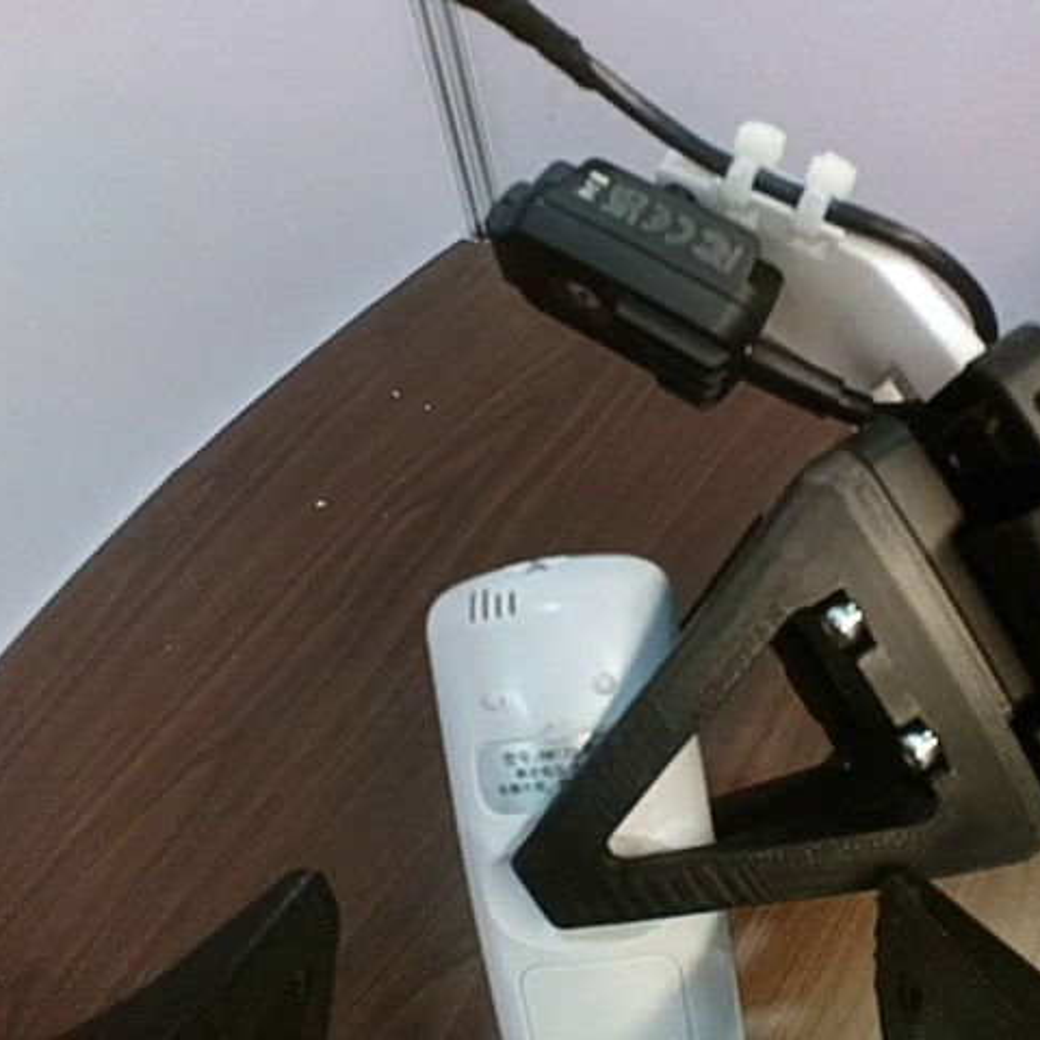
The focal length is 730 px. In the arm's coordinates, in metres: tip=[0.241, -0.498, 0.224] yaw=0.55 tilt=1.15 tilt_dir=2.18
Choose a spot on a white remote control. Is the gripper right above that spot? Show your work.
White remote control: pixel (547, 644)
Going straight down, the gripper lands at: (612, 932)
Offset right in the picture ≈ -0.009 m
Offset up in the picture ≈ 0.042 m
Picture right, in the arm's axes = (cos(yaw), sin(yaw)) = (cos(0.55), sin(0.55)) = (0.853, 0.523)
Picture up, in the arm's axes = (-sin(yaw), cos(yaw)) = (-0.523, 0.853)
Move = offset right × picture right + offset up × picture up = -0.009 × (0.853, 0.523) + 0.042 × (-0.523, 0.853) = (-0.030, 0.031) m
Goal = tip + move = (0.241, -0.498) + (-0.030, 0.031) = (0.211, -0.467) m
Distance to move = √((-0.030)² + 0.031²) = 0.043 m
Lined up (within 0.02 m)? 0.043 ≥ 0.02, so no
